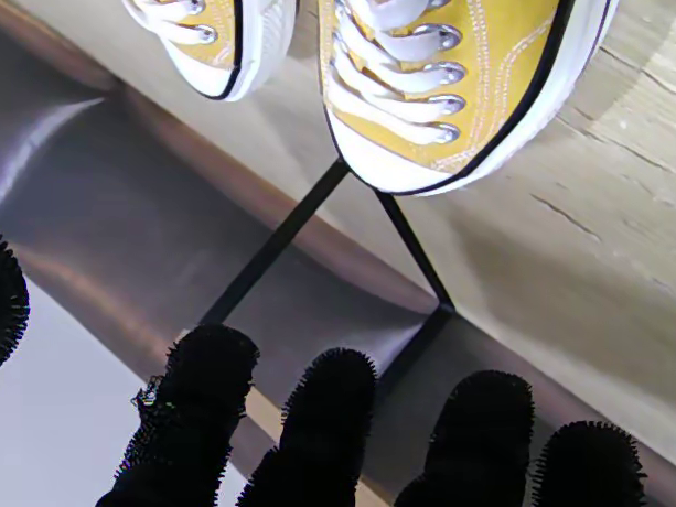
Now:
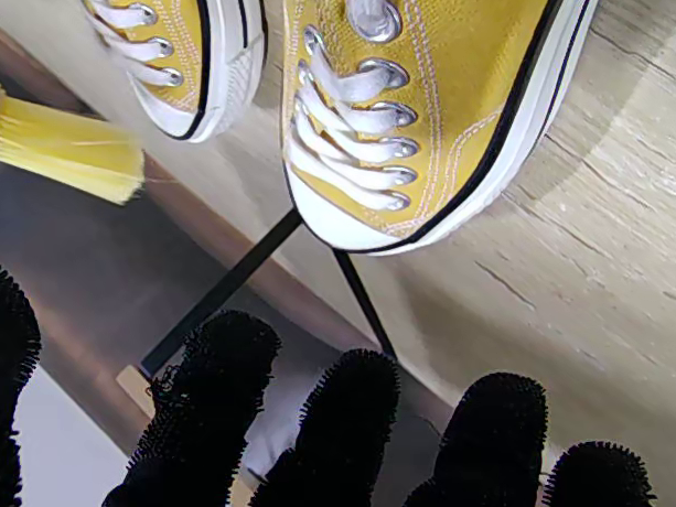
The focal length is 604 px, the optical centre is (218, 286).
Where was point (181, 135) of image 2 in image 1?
[218, 94]
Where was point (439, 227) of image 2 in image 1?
[491, 157]
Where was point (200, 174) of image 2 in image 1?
[239, 136]
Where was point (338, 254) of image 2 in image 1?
[385, 200]
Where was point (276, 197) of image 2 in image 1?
[317, 152]
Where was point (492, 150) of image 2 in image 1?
[543, 67]
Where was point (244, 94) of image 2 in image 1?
[279, 45]
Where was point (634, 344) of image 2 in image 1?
out of view
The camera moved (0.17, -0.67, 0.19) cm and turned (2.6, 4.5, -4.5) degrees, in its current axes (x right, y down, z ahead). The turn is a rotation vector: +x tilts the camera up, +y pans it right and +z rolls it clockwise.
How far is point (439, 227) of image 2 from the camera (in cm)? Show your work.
Same point in image 1: (491, 157)
Lens distortion: small
Corrected for the turn = (491, 157) rotated by (-2.6, -4.5, 4.5) degrees = (442, 208)
Disparity in y = 208 − 227 = -19 px
Pixels from centre = 208 − 286 = -78 px
Depth = (focal length × move down − pixels from centre × move ahead) / disparity = (604 × (-0.67) − (-78) × 0.19) / (-19) = (-404.68 − (-14.82)) / (-19) = -389.86 / (-19) = 20.5 cm
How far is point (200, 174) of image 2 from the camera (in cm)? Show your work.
Same point in image 1: (239, 136)
Lens distortion: small
Corrected for the turn = (239, 136) rotated by (-2.6, -4.5, 4.5) degrees = (202, 165)
Disparity in y = 165 − 174 = -9 px, too small to triangulate
Estimated depth ≈ 52.3 cm
